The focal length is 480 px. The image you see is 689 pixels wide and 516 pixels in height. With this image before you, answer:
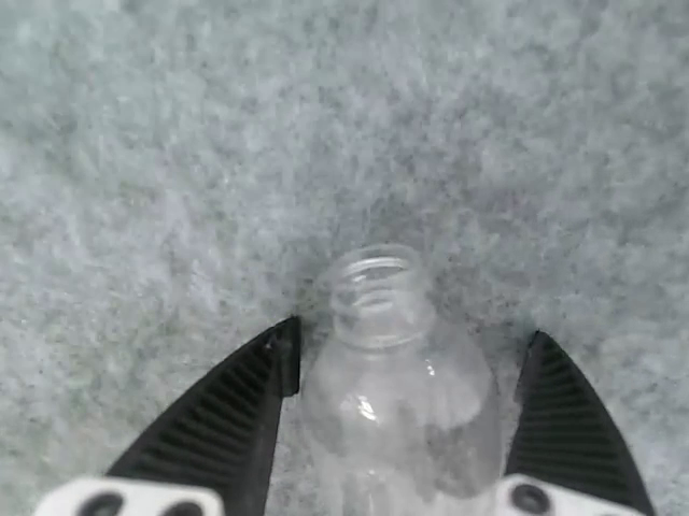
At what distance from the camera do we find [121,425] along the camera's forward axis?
0.132 meters

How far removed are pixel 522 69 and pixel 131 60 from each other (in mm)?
79

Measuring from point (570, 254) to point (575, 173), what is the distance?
0.019m

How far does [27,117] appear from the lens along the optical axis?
0.102 m

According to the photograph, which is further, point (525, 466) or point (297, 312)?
point (297, 312)

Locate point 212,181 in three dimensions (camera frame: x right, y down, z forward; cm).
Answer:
(-3.1, -1.7, 10.7)

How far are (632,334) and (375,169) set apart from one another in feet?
0.254

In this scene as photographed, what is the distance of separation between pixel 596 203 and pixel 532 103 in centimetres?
2.8

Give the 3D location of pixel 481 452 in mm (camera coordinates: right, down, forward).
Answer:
(31, 48, 121)

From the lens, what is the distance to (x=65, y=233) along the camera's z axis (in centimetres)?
11.2

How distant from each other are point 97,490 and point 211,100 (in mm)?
74

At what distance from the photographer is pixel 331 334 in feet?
0.374

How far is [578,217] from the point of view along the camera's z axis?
0.111 meters

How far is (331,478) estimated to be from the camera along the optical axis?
0.419 feet

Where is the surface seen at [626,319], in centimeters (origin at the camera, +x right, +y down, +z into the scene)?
(6.7, 1.5, 12.0)

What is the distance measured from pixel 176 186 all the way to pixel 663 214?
0.110 meters

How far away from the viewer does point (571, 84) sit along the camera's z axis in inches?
3.94

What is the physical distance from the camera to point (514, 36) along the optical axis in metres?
0.097

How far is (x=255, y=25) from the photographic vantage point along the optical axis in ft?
0.314
